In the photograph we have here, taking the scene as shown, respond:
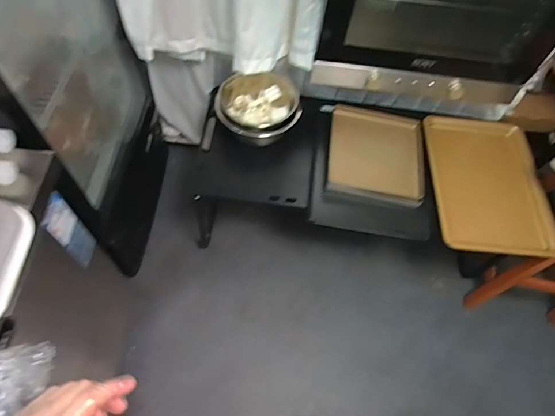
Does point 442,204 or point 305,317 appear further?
point 305,317

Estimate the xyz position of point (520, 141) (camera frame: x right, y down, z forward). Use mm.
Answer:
(867, -238, 1405)

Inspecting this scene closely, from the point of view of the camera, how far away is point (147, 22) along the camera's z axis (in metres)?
1.037

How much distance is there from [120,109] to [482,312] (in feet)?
5.057

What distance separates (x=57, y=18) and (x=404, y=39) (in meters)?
1.366

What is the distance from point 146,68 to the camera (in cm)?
128.4

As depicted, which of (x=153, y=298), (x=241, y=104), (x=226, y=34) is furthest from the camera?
(x=153, y=298)

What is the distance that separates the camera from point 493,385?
4.655ft

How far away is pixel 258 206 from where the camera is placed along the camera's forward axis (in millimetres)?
1529

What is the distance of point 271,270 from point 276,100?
0.629 m

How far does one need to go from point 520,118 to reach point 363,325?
1266 millimetres

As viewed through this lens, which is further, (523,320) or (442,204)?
(523,320)

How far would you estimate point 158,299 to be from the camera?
1380mm

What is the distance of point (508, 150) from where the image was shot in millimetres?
1387

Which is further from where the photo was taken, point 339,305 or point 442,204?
point 339,305

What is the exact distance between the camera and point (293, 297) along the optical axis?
1444 millimetres

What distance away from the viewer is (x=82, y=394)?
11.40 inches

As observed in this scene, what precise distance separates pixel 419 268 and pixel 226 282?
0.759 metres

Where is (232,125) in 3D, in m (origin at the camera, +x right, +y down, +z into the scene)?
(-0.145, -0.264, 1.231)

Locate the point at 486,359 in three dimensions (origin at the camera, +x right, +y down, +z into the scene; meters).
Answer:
(0.771, 0.563, 1.448)

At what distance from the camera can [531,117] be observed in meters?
1.836

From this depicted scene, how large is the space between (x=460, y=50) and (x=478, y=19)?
11.9 cm

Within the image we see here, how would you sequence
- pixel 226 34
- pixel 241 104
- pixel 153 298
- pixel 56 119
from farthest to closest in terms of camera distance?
pixel 153 298 → pixel 241 104 → pixel 226 34 → pixel 56 119
